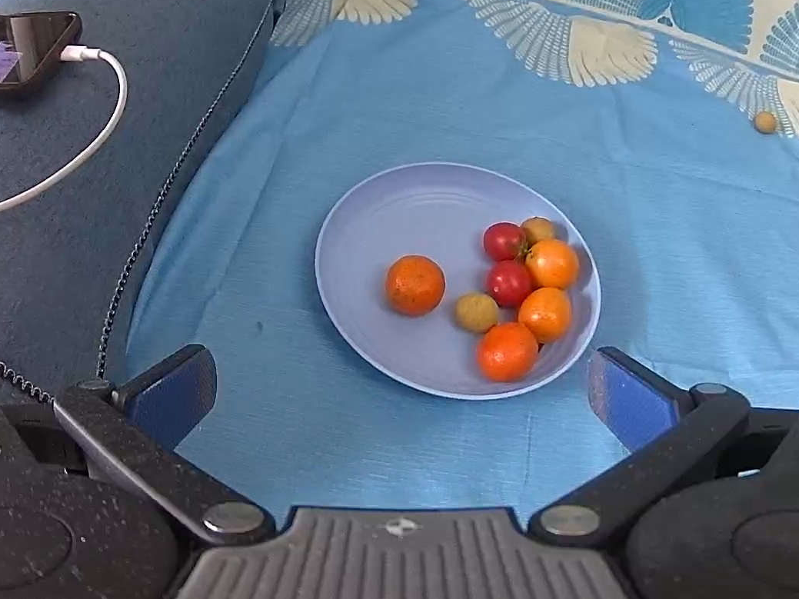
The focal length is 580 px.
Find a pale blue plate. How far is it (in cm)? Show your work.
Pixel: (436, 211)
Edges: (316, 246), (598, 316)
Size in the image = √((598 − 316)² + (316 − 246)²) = 291 px
Physical size ≈ 19.2 cm
Depth = focal length × physical size ÷ size in the image = 580 × 19.2 ÷ 291 = 38.3 cm
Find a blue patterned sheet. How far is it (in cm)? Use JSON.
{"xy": [757, 274], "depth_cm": 42.8}
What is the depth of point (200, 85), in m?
0.411
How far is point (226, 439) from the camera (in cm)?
29.8
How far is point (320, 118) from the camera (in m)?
0.489
